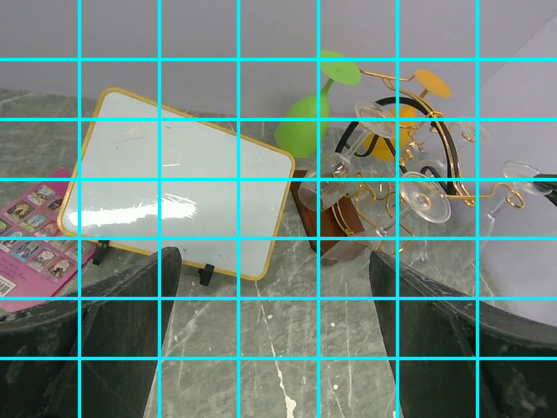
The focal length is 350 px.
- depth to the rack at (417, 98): 51.5 centimeters
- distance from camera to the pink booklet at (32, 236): 45.2 centimeters
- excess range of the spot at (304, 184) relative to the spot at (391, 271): 43.1 centimeters
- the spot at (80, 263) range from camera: 45.8 centimeters
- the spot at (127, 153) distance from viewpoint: 47.3 centimeters
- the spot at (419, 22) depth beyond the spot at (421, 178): 27.1 centimeters
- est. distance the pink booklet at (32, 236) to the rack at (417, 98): 57.6 centimeters
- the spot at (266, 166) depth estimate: 54.5 centimeters
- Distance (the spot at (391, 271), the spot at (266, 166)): 43.3 centimeters
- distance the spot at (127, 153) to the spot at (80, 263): 16.3 centimeters
